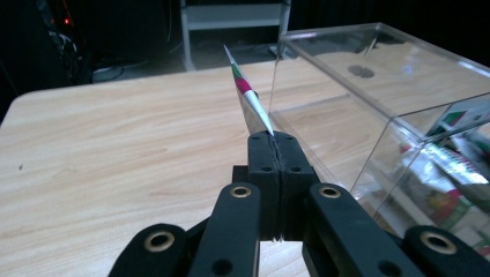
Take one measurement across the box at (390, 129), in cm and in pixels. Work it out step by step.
True span ≈ 20.0 cm
Endpoints: (271, 113), (470, 140)
Apparent span = √((470 - 271)² + (140 - 113)²) = 201 px
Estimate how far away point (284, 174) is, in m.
0.081
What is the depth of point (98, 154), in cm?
27.5
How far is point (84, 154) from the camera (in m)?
0.274
